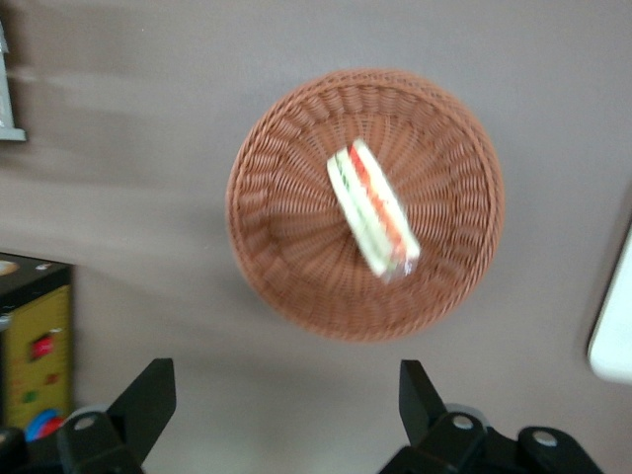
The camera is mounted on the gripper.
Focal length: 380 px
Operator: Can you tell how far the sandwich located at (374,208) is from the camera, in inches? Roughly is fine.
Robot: The sandwich located at (374,208) sits about 14 in away.
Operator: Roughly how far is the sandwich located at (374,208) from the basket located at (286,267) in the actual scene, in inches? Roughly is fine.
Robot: That's roughly 6 in.
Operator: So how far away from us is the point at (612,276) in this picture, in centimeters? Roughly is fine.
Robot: Depth: 47 cm.
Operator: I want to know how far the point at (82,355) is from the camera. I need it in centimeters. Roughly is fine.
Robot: Its depth is about 52 cm.
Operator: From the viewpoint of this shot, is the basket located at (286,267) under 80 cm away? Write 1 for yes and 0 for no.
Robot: 1
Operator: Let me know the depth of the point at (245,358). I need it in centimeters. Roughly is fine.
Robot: Estimated at 51 cm.
